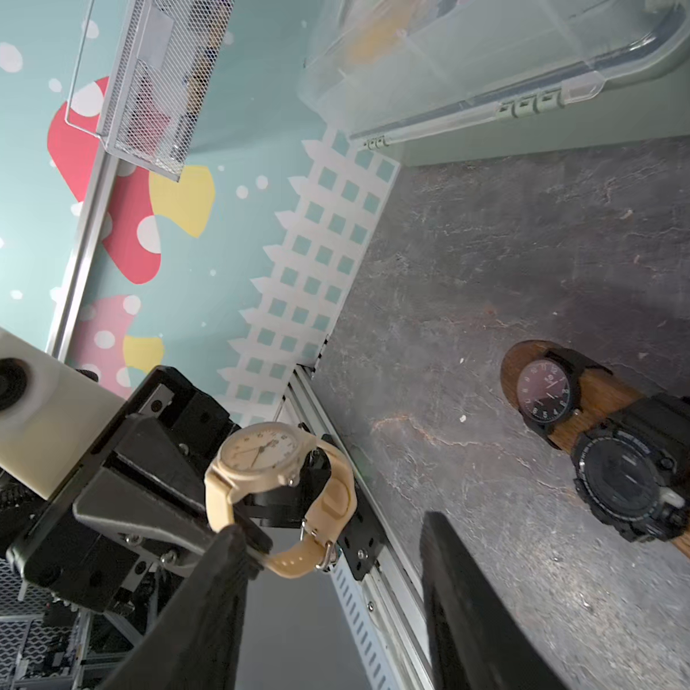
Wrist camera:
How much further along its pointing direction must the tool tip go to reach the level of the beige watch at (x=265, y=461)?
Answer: 4.6 cm
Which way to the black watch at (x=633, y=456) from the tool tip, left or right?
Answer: Right
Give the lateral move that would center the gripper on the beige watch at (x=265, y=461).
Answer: Left by 2.4 cm
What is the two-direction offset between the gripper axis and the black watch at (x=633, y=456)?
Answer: Right by 15.0 cm, down by 4.7 cm
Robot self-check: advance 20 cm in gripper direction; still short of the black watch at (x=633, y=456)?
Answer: Nope
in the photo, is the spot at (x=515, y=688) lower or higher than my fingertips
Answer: Lower
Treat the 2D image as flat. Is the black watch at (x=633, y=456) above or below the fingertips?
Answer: Above
